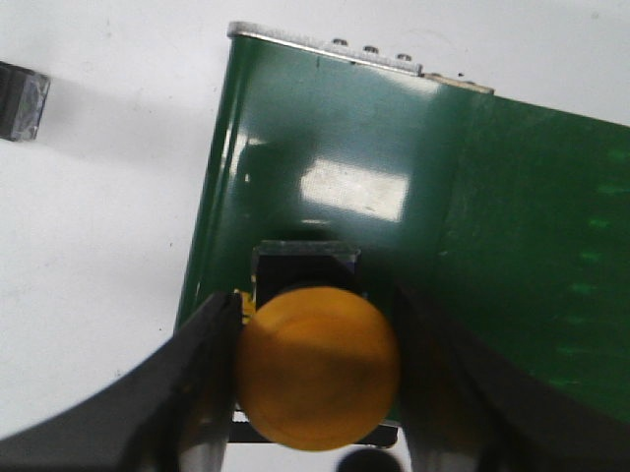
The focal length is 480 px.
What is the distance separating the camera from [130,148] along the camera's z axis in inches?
10.35

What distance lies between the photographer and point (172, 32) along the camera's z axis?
0.259 m

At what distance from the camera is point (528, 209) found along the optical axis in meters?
0.211

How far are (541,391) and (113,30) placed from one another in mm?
262

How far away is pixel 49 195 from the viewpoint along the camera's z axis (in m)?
0.263

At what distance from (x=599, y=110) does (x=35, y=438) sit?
306 mm

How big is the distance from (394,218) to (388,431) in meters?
0.112

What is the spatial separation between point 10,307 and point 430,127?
24.2cm

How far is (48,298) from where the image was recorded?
0.268 meters

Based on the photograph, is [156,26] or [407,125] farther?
[156,26]

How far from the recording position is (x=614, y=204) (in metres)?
0.213

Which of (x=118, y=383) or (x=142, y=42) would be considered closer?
(x=118, y=383)

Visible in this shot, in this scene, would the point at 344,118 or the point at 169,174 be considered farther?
the point at 169,174

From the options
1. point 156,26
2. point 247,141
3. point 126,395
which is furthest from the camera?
point 156,26

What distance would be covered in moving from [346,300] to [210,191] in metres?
0.107

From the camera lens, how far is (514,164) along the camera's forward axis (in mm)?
208

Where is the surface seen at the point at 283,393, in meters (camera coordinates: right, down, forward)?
(-0.007, 0.040, 0.107)

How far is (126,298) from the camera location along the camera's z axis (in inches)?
10.67

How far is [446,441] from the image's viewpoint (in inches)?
3.45

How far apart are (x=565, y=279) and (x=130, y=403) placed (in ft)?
0.653

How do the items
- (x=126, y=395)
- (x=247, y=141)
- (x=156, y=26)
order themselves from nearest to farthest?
(x=126, y=395) → (x=247, y=141) → (x=156, y=26)

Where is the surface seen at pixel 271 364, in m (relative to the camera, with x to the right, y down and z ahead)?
(-0.010, 0.034, 0.108)

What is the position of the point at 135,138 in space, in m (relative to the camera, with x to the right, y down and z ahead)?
(-0.098, -0.041, 0.263)
